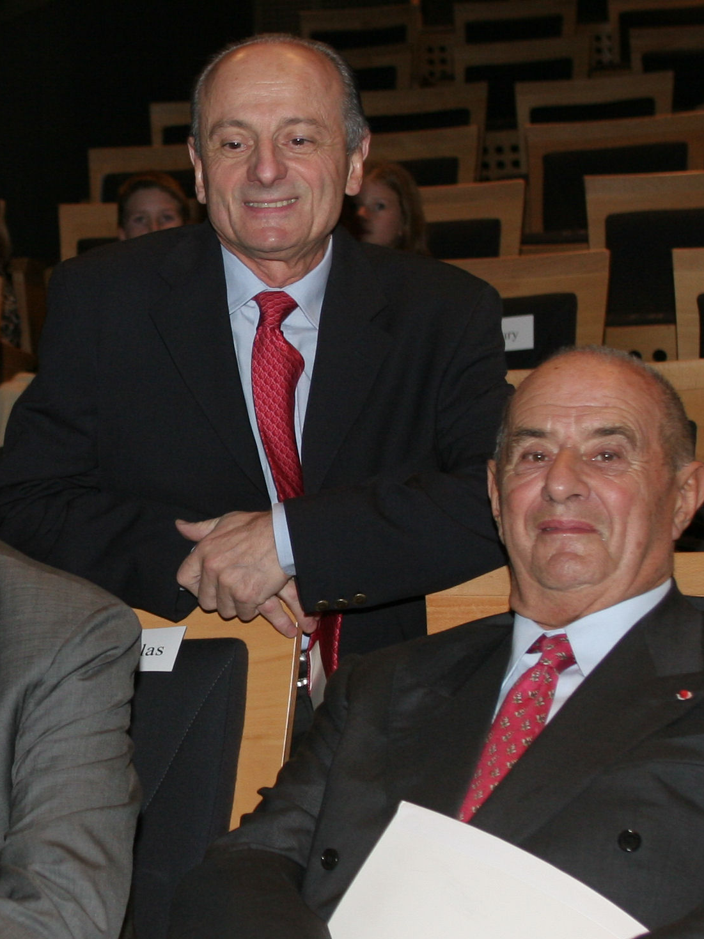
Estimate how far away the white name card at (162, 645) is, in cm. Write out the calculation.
Edge pixels: (140, 639), (183, 639)
Physical size ≈ 5.8 cm
Apparent size = 183 - 140 = 43 px
Focal length ≈ 1510 px
Depth = focal length * physical size / apparent size = 1510 * 5.8 / 43 = 203.7 cm
